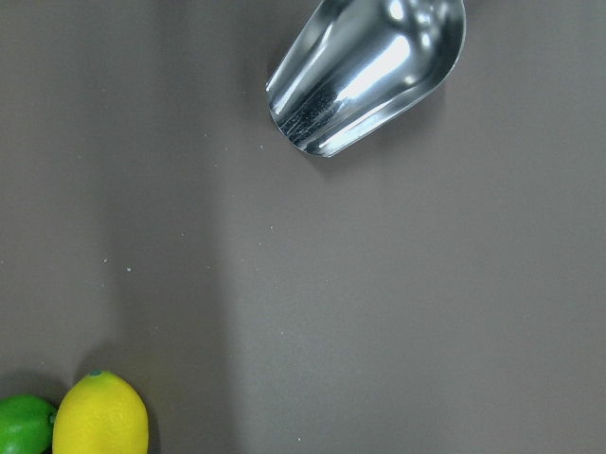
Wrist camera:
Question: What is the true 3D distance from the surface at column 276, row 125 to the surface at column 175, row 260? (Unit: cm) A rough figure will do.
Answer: 13 cm.

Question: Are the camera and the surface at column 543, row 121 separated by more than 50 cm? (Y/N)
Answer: N.

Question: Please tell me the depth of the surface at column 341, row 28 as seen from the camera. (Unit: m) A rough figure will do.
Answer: 0.30 m.

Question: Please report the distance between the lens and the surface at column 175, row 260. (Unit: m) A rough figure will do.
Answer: 0.35 m.

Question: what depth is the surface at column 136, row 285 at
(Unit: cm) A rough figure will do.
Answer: 35 cm.

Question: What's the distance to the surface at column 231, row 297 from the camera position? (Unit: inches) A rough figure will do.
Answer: 14 in.

